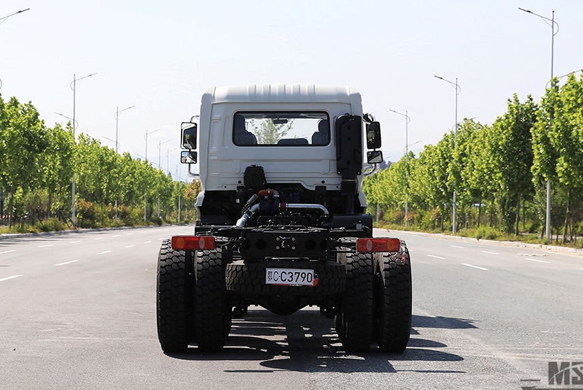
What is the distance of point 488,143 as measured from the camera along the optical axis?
51558 millimetres

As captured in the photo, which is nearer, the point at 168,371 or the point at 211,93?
the point at 168,371

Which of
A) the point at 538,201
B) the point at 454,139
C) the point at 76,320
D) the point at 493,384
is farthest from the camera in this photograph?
the point at 454,139

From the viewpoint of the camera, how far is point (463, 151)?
66379 millimetres

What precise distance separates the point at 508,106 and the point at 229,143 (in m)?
40.9

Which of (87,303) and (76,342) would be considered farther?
(87,303)

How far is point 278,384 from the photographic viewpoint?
7.27 meters

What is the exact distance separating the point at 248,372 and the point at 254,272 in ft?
3.23

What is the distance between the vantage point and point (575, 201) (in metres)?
49.5

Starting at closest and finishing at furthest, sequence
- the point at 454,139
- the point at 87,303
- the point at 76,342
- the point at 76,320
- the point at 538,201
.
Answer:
the point at 76,342
the point at 76,320
the point at 87,303
the point at 538,201
the point at 454,139

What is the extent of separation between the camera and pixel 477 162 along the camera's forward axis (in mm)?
56127

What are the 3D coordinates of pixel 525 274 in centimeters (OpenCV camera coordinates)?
(555, 189, 2120)

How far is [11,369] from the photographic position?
7.82m

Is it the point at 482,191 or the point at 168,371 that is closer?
the point at 168,371

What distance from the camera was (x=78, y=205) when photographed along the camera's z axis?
251 ft

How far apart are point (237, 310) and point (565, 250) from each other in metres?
30.6

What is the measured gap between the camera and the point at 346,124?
1061 cm

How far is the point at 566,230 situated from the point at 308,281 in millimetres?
35530

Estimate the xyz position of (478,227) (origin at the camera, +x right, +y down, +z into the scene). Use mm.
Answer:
(13984, 2403, 66910)

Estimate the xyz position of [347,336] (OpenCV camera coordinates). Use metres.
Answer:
(0.55, 1.38, 8.73)

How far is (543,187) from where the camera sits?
49898 millimetres

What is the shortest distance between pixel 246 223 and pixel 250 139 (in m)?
1.57

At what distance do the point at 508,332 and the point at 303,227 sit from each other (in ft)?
11.0
